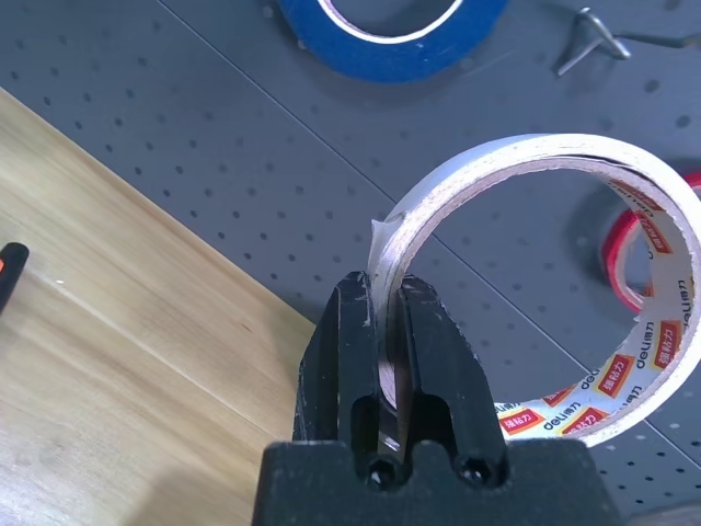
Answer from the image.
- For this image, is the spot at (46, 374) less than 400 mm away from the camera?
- Yep
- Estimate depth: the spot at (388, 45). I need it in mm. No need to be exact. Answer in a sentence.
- The scene depth at the spot at (388, 45) is 217 mm.
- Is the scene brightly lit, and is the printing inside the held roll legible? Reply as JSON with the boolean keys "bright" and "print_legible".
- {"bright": true, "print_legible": true}
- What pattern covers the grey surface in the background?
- Rows of small dark holes
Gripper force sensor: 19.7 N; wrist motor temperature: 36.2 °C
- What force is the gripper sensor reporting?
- The gripper force sensor reports 19.7 N.
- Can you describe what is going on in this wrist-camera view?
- A black gripper is holding a roll of white tape by its rim, with printed red and white branding visible inside the ring. Behind it is a grey panel dotted with holes, where a blue roll, a red roll and a metal hook can be seen. A light wooden surface fills the left side, with part of a dark object at its edge.
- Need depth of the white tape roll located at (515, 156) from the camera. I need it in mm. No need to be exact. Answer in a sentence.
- In this image, the depth of the white tape roll located at (515, 156) is roughly 100 mm.
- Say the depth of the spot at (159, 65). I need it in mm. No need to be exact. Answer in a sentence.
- The depth of the spot at (159, 65) is 265 mm.
